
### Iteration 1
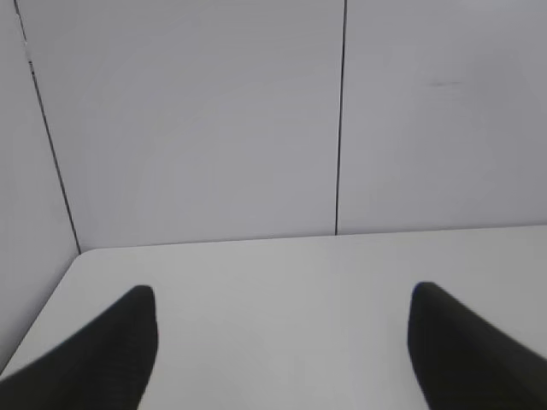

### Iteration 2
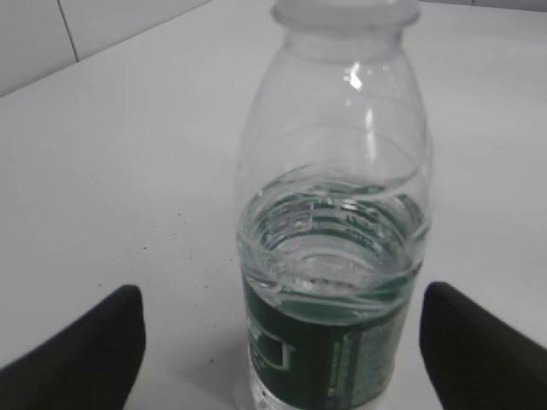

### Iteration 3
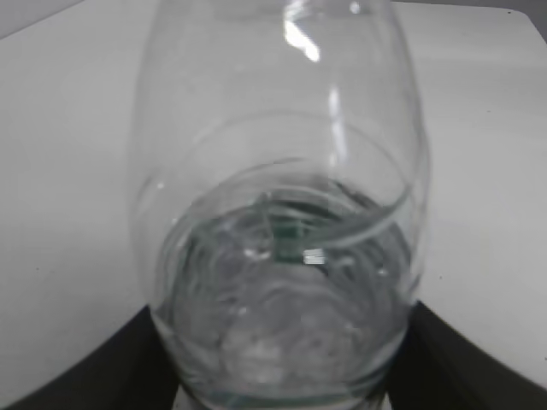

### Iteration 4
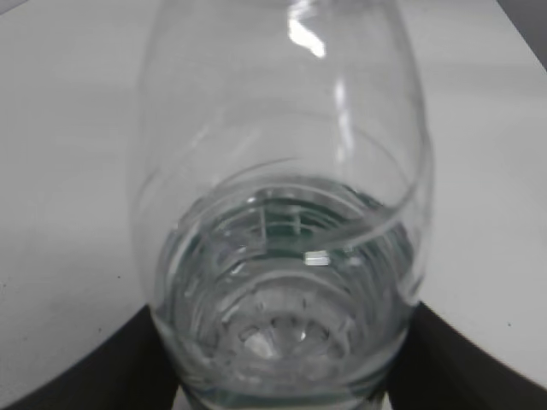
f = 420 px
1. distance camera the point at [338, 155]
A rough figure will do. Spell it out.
two hundred sixty-nine millimetres
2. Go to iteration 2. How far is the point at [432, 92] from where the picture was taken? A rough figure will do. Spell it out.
four hundred nine millimetres
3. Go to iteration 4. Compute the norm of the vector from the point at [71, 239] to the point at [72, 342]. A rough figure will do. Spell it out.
sixty-three millimetres
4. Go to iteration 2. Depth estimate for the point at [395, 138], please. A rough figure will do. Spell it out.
three hundred thirty-seven millimetres
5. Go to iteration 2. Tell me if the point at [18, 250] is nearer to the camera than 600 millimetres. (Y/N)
Y
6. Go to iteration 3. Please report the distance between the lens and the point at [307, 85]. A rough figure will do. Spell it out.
three hundred sixty-two millimetres
